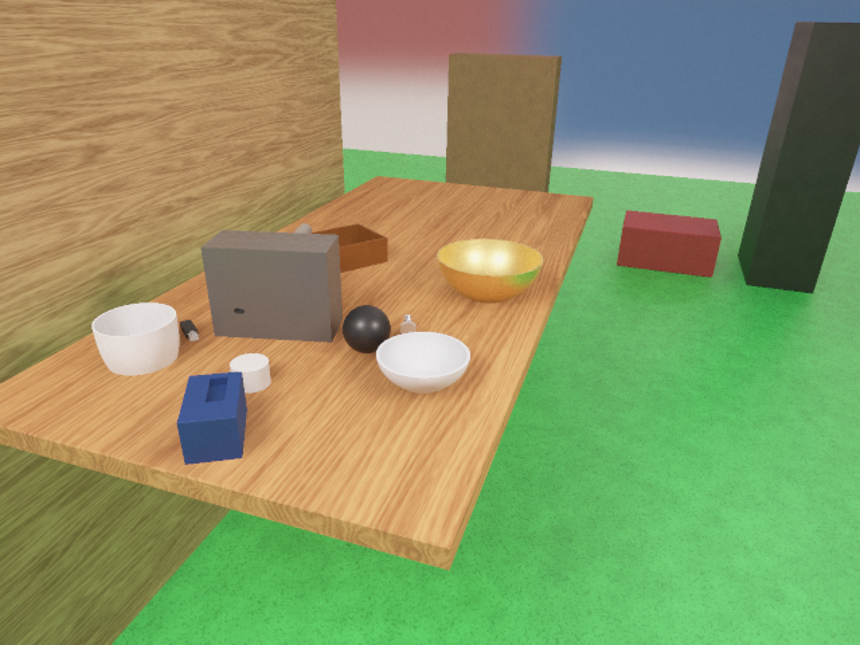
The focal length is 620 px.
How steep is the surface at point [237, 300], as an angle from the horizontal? ~90°
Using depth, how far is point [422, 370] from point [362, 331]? ~0.10 m
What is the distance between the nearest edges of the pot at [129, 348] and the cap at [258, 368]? ~0.10 m
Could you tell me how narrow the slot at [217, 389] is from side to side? ~0.02 m
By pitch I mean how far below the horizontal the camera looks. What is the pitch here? ~26°
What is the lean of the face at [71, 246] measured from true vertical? ~0°
